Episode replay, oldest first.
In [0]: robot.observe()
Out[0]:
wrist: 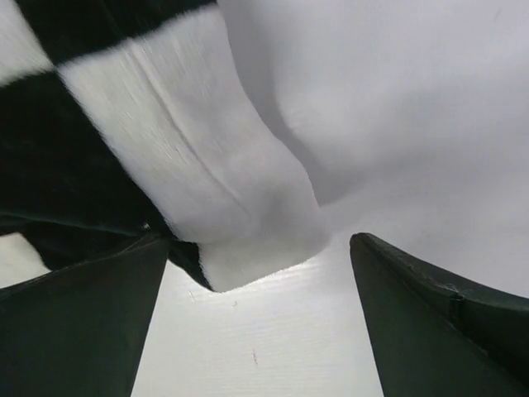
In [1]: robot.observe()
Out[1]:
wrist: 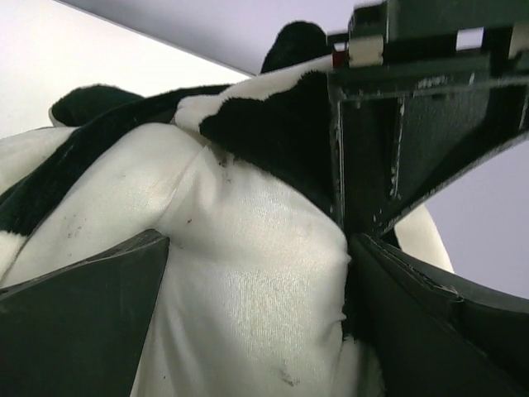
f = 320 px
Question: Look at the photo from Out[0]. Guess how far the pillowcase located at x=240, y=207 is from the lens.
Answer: Around 7.0 inches

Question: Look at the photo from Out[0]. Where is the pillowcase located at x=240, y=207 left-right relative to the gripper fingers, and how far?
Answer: Left 0.4 inches

